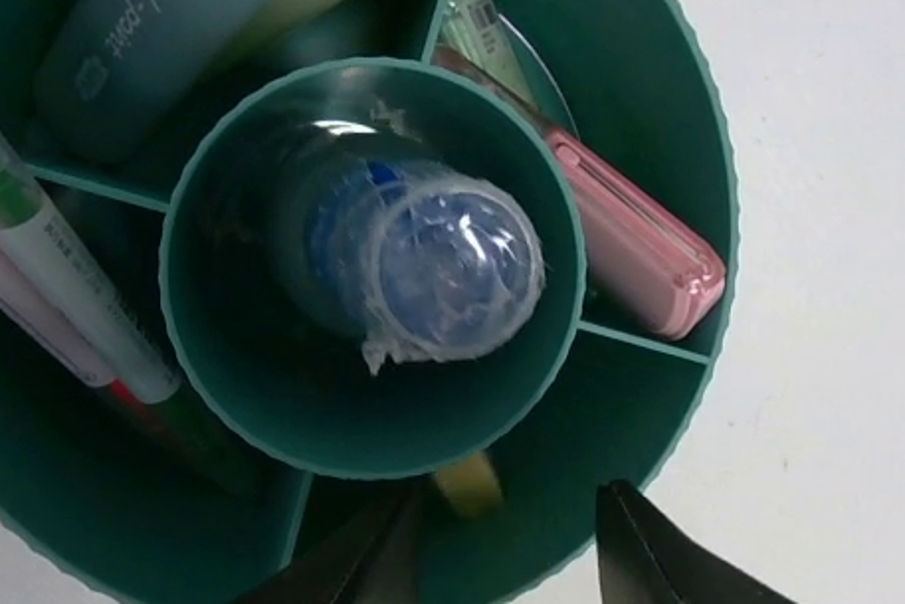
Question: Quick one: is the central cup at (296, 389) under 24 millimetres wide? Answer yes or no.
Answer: No

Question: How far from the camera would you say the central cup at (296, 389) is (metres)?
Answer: About 0.130 metres

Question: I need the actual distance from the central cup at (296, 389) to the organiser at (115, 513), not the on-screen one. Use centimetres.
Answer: About 5.3 centimetres

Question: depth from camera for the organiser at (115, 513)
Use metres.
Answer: About 0.151 metres

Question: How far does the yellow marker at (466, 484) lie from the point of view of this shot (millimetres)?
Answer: About 180 millimetres

